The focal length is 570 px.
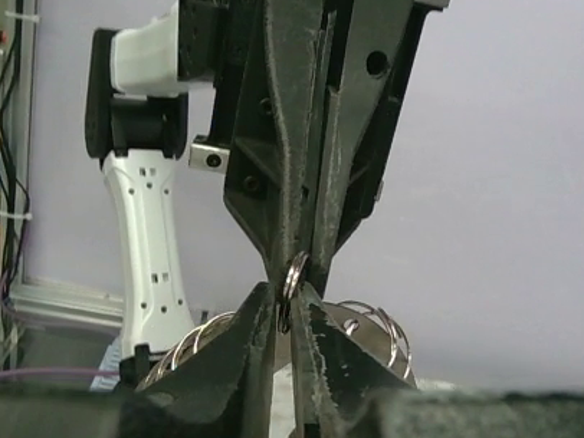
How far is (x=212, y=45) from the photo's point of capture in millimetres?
317

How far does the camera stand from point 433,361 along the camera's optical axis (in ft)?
2.941

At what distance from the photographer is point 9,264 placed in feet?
2.546

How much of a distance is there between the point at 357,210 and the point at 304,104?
2.52 inches

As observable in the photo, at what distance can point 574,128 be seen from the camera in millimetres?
758

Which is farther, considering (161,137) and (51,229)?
(51,229)

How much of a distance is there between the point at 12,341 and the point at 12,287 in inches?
3.21

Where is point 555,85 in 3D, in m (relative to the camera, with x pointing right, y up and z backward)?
(0.344, 0.175, -0.734)

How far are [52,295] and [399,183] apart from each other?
20.32 inches

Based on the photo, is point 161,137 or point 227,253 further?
point 227,253

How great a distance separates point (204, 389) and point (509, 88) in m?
0.745

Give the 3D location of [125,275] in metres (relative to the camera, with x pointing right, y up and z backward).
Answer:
(-0.152, -0.051, -0.514)

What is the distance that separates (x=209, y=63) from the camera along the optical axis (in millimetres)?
324

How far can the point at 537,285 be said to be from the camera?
84.9cm

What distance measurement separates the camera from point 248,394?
3.07 inches

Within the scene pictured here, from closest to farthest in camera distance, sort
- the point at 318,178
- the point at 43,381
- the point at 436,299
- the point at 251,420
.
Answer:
the point at 251,420, the point at 318,178, the point at 43,381, the point at 436,299

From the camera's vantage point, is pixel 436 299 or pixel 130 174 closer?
pixel 130 174

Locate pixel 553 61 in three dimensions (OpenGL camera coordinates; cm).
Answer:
(33.4, 20.3, -72.1)

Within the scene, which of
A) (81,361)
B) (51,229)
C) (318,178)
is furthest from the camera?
(51,229)

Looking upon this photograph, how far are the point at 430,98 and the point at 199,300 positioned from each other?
0.438 meters

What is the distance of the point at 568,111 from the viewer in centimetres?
74.7

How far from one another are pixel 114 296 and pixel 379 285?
0.392 m

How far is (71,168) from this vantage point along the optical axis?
29.75 inches
